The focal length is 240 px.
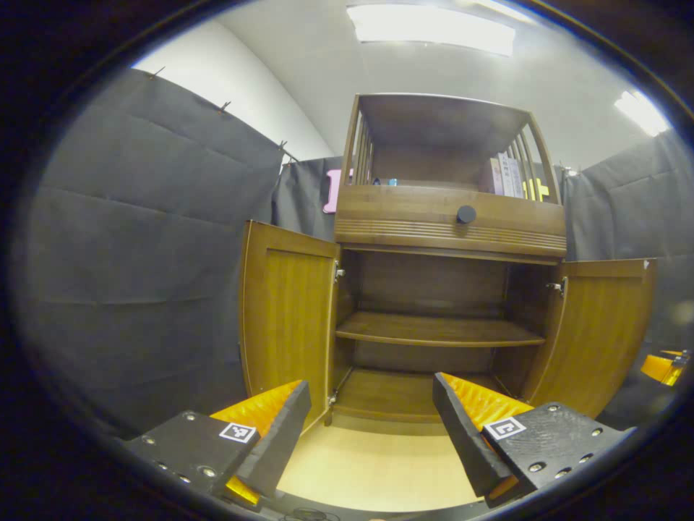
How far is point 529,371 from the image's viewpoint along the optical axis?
30.5cm

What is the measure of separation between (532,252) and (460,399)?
34.6cm

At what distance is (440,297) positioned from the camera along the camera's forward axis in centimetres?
64.9

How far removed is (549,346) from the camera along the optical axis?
10.40 inches

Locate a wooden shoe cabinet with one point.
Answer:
[450, 217]

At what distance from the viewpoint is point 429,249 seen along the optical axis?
37.8 cm

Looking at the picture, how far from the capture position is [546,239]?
28.9cm

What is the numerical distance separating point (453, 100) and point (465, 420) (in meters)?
0.71

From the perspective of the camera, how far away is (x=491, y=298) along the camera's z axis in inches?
23.60

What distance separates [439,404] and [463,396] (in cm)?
2.1

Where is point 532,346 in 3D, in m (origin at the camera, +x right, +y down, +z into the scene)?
(0.376, 0.201, 0.328)

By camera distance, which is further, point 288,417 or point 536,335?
point 536,335

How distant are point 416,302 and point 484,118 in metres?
0.67

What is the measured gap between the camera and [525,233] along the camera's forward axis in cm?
30.5

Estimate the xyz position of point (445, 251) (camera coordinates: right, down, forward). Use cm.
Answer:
(16.4, -1.8, 36.0)

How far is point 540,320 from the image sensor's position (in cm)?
32.5
